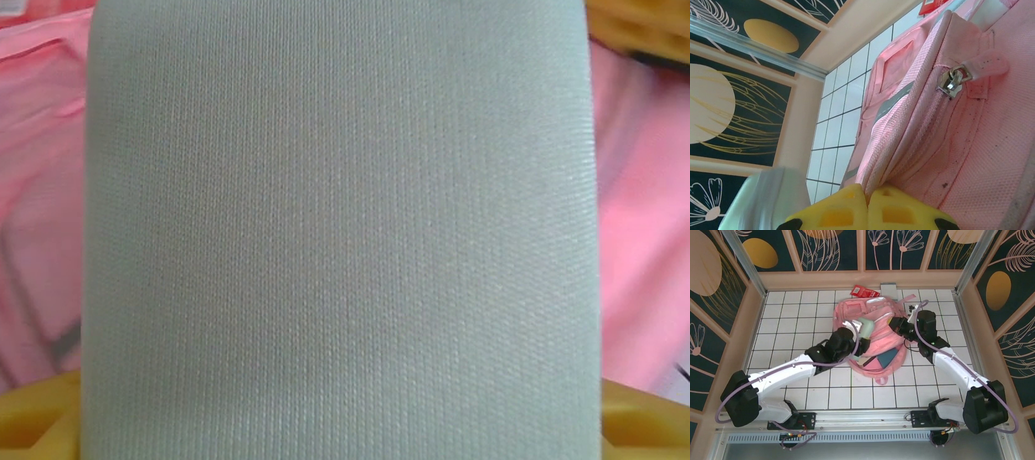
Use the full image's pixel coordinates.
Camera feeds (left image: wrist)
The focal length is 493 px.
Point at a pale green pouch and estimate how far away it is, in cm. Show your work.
Position in the image: (338, 209)
Opposite edges: (87, 202), (596, 202)
Size in the image = 596 − 87 = 509 px
True size ≈ 6.2 cm
Depth = focal length × true size / size in the image = 493 × 6.2 / 509 = 6.0 cm
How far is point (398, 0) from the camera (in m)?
0.06
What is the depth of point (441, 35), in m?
0.06
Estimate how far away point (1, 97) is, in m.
0.27
